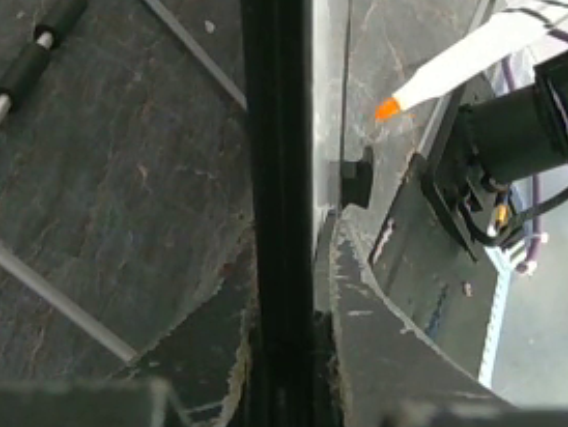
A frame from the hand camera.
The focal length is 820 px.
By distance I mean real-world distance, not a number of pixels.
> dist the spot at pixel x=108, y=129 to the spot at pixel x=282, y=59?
24.6 centimetres
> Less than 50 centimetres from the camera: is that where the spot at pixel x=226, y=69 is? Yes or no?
yes
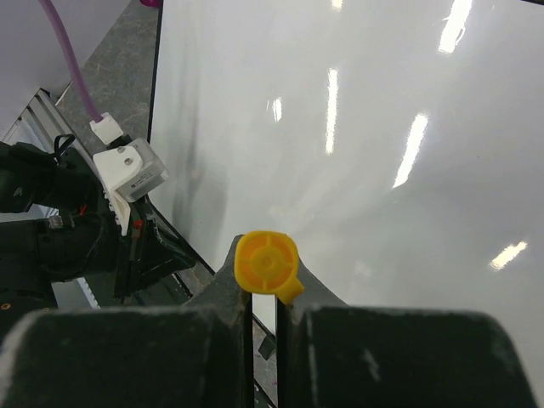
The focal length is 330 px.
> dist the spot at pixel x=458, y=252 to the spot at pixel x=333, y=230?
8.0 centimetres
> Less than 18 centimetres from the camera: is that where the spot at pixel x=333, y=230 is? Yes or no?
no
